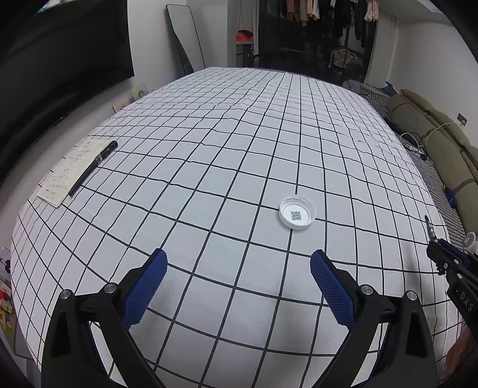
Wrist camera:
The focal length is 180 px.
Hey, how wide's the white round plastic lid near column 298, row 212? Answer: 4.1 centimeters
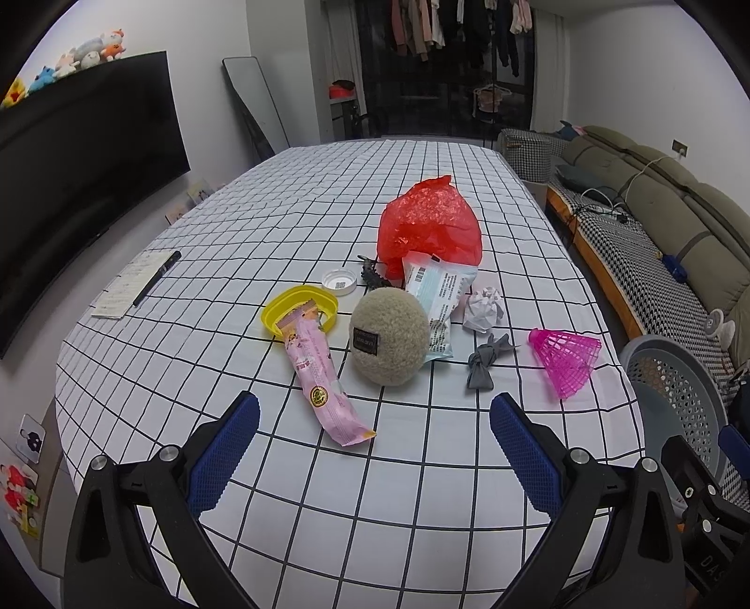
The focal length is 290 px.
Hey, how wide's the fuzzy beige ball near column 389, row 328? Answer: 6.0 centimeters
